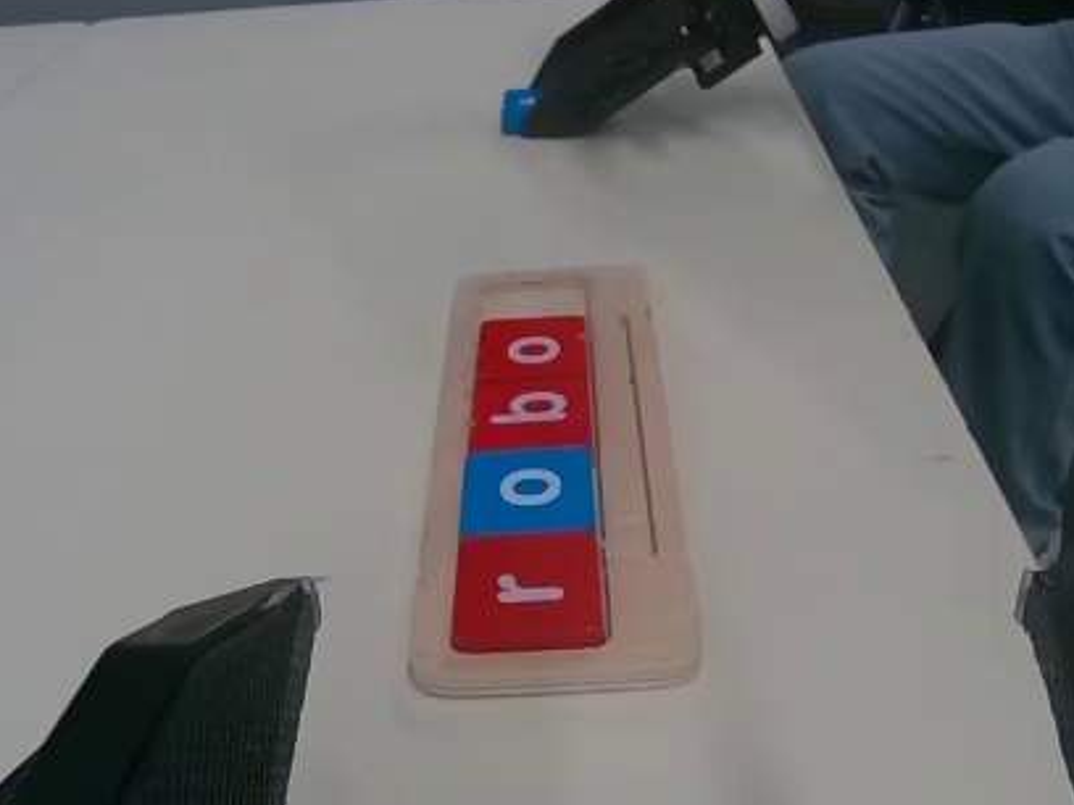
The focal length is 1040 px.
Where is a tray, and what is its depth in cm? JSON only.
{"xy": [654, 482], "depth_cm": 24.2}
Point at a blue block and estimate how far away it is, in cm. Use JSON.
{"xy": [519, 114], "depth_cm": 40.4}
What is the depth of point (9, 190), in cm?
40.1
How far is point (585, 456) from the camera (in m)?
0.245
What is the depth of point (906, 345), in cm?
28.6
